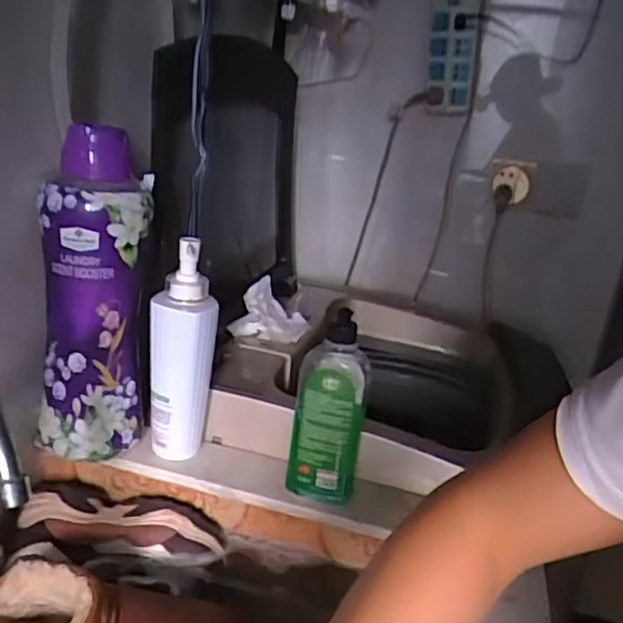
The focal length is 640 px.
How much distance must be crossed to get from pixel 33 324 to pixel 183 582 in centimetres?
30.8

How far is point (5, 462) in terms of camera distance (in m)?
0.451

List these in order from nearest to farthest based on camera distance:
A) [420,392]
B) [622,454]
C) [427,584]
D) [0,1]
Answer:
[622,454], [427,584], [0,1], [420,392]

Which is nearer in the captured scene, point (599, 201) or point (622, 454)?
point (622, 454)

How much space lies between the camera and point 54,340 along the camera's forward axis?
687 millimetres

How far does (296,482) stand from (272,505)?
36mm

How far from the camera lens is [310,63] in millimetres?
1552

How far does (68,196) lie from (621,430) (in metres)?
0.523

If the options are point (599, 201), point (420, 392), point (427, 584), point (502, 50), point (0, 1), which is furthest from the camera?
point (502, 50)

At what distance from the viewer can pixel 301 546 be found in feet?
2.396

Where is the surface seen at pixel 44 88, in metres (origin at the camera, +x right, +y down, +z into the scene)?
(-0.264, -0.221, 0.637)

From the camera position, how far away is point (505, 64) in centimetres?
246.6

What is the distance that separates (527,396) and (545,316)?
0.301 metres

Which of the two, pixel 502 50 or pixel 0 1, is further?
pixel 502 50

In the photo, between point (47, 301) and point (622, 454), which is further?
point (47, 301)

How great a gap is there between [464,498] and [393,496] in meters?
0.373

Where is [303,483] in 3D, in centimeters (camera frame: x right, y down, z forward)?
(-0.9, 18.6, 69.7)

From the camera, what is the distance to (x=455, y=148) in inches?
54.77

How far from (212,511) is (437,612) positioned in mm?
445

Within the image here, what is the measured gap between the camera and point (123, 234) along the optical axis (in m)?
0.647

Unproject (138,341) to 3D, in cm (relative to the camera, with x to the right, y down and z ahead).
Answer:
(-19.3, 3.3, 71.6)

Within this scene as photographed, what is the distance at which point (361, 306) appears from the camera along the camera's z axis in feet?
4.099

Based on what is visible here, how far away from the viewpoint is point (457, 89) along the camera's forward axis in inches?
51.37
